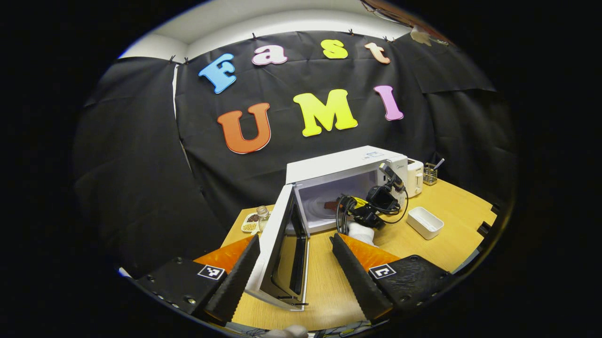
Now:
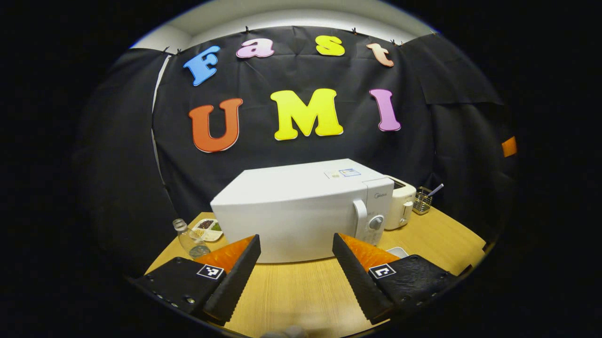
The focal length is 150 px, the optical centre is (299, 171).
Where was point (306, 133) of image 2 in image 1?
[328, 128]
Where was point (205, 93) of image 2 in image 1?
[229, 100]
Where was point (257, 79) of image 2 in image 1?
[278, 84]
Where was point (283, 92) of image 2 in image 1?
[304, 94]
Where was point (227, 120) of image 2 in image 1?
[258, 123]
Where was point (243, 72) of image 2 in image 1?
[263, 78]
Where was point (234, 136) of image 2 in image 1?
[267, 137]
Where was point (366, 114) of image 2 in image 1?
[374, 108]
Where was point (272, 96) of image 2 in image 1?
[294, 99]
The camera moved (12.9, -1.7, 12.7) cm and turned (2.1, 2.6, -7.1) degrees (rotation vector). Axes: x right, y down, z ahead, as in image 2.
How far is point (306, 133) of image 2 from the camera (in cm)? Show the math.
Match in image 1: (328, 128)
Lens distortion: too large to triangulate
Depth ~ 70.8 cm
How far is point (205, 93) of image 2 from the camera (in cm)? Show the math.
Match in image 1: (229, 100)
Lens distortion: too large to triangulate
Depth ~ 58.3 cm
